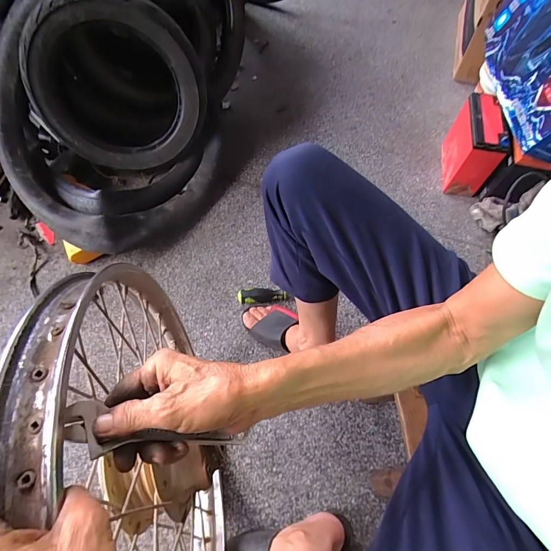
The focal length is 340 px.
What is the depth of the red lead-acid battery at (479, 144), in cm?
90.4
